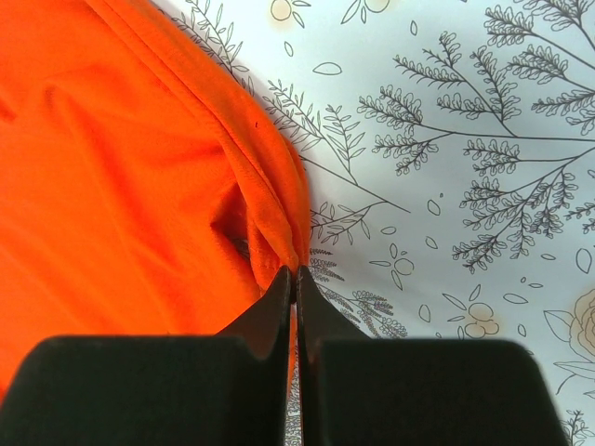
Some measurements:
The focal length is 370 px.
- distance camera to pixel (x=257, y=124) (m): 0.15
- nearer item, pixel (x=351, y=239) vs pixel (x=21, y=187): pixel (x=351, y=239)
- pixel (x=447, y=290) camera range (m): 0.16
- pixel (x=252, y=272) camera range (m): 0.18
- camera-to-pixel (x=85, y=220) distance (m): 0.21
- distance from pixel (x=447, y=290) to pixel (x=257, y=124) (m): 0.11
